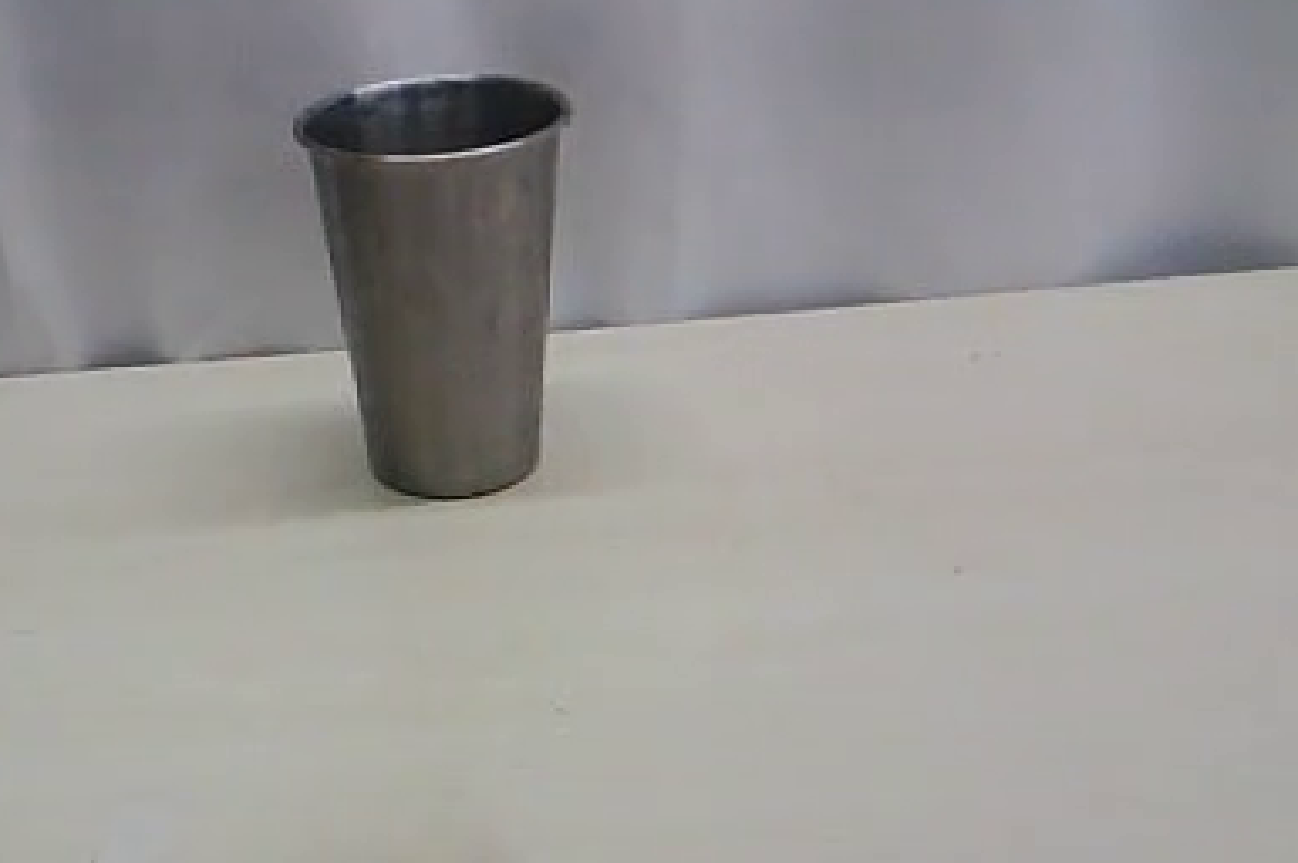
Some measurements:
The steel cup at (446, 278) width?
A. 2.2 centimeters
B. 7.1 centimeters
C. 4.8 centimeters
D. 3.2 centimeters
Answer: B
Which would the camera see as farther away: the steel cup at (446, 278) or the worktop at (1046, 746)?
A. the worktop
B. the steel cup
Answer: B
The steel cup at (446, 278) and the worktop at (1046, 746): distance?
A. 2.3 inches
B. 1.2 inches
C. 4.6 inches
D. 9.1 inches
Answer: D
